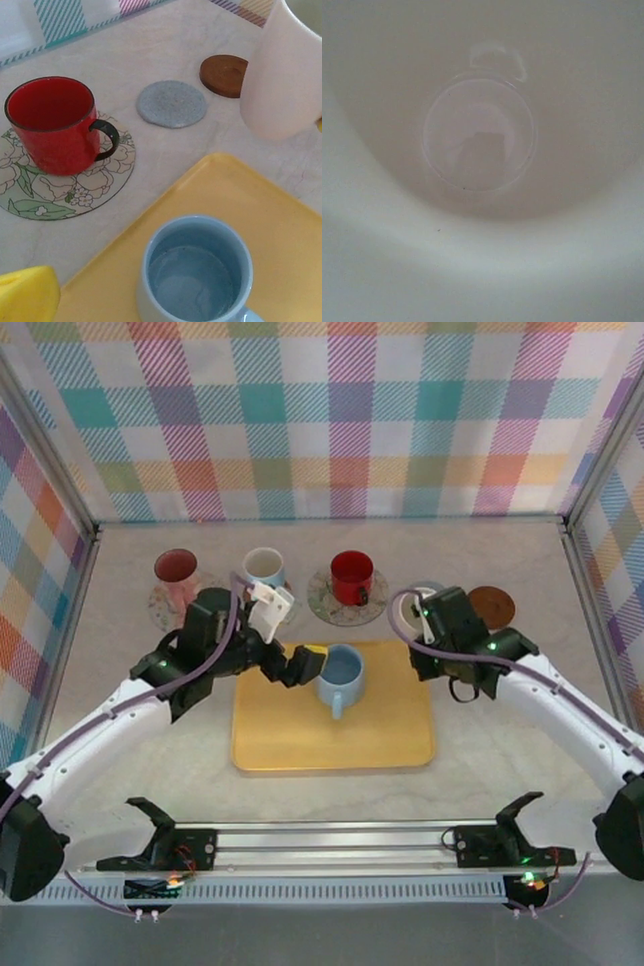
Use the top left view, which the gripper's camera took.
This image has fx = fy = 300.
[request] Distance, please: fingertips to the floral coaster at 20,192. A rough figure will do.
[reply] 33 centimetres
